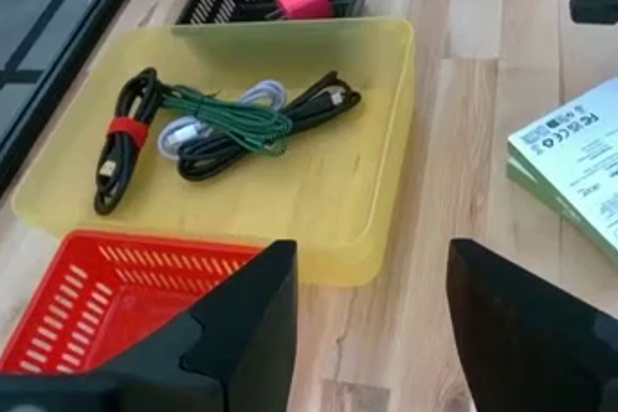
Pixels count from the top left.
how far in front of the tool tip is the yellow bin near (314,197), along the approach
Answer in mm.
286

How should I move — left/right, up/down — so the gripper aims at the red basket near (123,283) in mm?
left: 151 / down: 159

Check: the yellow bin near (314,197) lies to the left of the end effector?
Yep

i need the depth for the red basket near (123,283)
Answer in mm.
403

